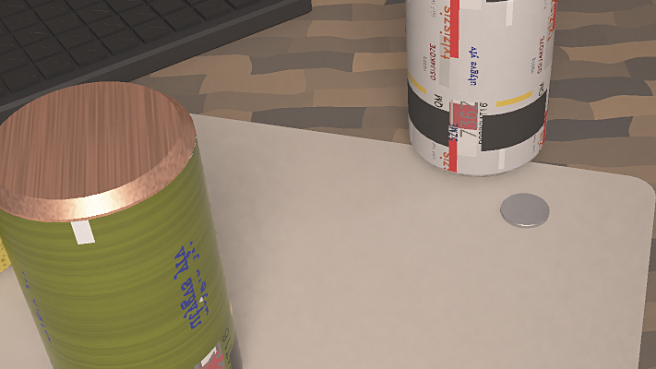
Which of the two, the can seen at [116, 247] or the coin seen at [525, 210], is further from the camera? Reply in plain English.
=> Looks like the coin.
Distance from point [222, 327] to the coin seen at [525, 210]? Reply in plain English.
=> Somewhere around 160 mm.
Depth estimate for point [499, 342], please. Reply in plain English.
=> The camera is 382 mm from point [499, 342].
